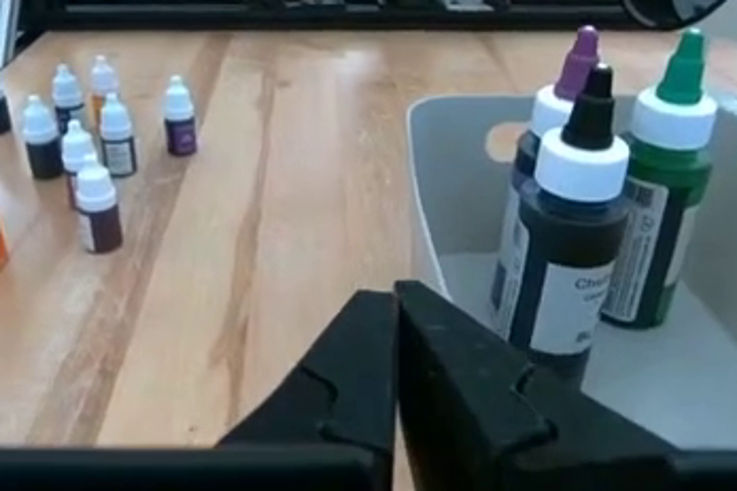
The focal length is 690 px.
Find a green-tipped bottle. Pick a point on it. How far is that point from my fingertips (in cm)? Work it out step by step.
Where the fingertips would meet: pixel (394, 306), depth ≈ 10.9 cm
Green-tipped bottle: pixel (674, 107), depth ≈ 24.4 cm
Ahead = object depth - fingertip depth = 24.4 - 10.9 = 13.5 cm
Right of the fingertips ≈ 11.3 cm
Down from the fingertips ≈ -4.7 cm
Total distance = √(ahead² + right² + down²) = √(13.5² + 11.3² + (-4.7)²) = 18.2 cm
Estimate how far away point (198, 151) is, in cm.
43.5
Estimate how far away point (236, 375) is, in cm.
26.3
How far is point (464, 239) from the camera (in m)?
0.324
